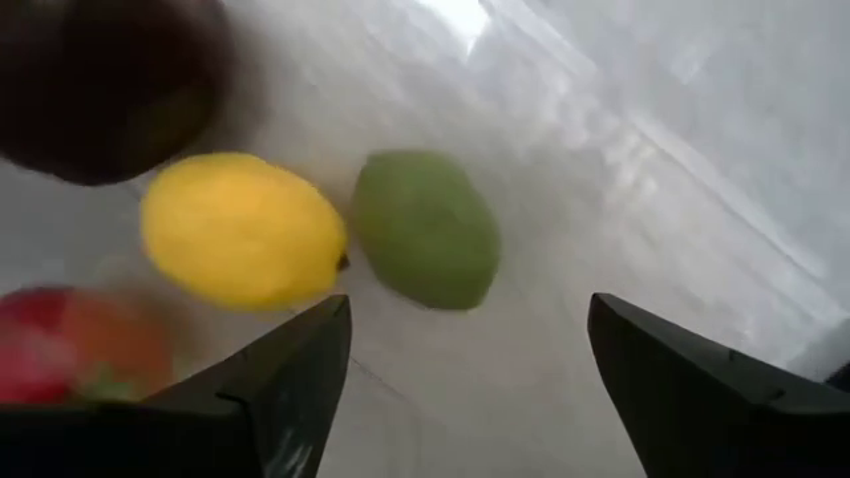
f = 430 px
After turning the picture upside down, would the lime end up nearer the bottom edge than the dark plum? Answer: no
If the lemon got shoved away from the lime, would it move to the right from the camera's view? Answer: no
Facing the camera, which way do I nudge the lime so it gets nearer the lemon, my left or right? Answer: right
If y increases upward from the bottom of the image, is the y of the dark plum minus the y of the lime negative or positive? Answer: positive
Which of the dark plum or the lime could a straight wire from the camera reach only using the longer length? Answer: the lime
Turning the camera which way, left or right, would fail to move the dark plum toward the centre of the frame? Answer: right
